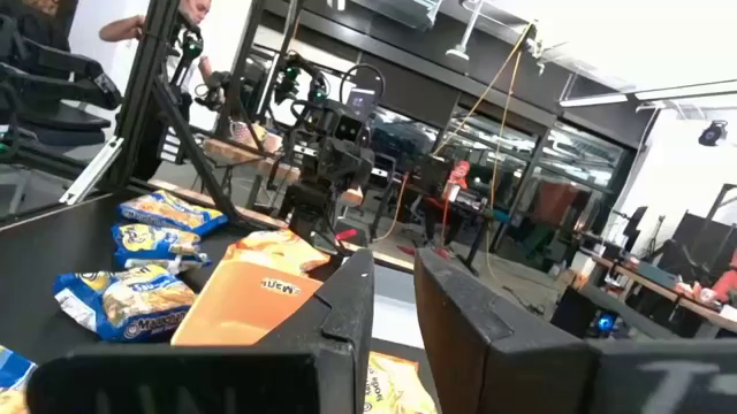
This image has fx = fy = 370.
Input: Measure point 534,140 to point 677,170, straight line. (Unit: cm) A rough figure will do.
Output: 160 centimetres
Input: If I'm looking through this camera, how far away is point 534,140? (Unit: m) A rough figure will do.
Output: 4.59 metres
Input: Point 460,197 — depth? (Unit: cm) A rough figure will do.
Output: 436 centimetres
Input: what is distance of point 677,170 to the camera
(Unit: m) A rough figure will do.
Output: 4.29 metres
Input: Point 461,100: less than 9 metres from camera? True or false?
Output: true
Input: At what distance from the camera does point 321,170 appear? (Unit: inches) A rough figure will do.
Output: 23 inches
